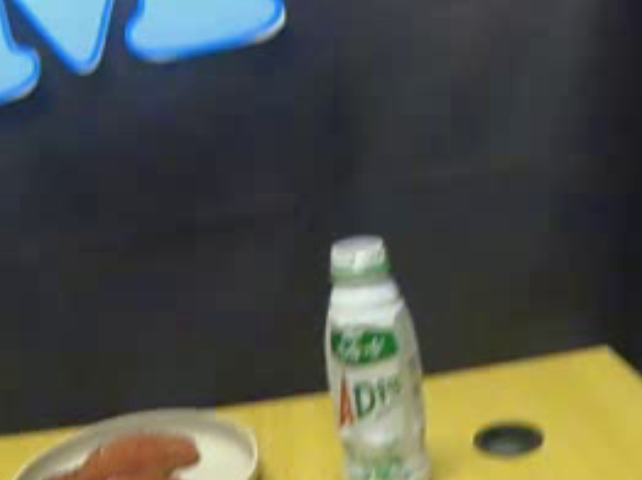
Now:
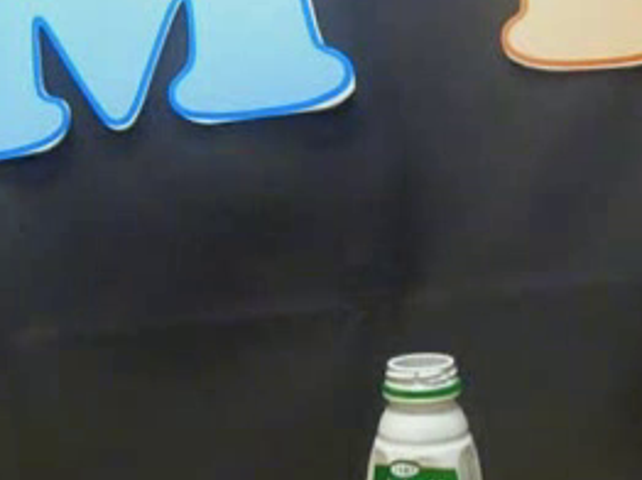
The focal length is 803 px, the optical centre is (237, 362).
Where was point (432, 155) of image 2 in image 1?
[359, 69]
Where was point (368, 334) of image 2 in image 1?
[315, 224]
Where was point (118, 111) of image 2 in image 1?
[82, 56]
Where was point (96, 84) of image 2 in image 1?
[60, 35]
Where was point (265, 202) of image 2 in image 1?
[218, 124]
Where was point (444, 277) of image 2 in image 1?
[377, 172]
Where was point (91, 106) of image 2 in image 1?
[58, 54]
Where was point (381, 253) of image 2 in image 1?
[321, 156]
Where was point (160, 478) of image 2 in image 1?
[157, 366]
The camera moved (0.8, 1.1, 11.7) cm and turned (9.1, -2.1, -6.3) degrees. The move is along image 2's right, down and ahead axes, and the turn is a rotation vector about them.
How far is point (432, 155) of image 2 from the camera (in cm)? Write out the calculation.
Match in image 1: (359, 69)
Lens distortion: too large to triangulate
Depth by eye ≈ 59.6 cm
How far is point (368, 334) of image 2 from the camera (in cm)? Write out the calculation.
Match in image 1: (315, 224)
Lens distortion: too large to triangulate
Depth by eye ≈ 62.4 cm
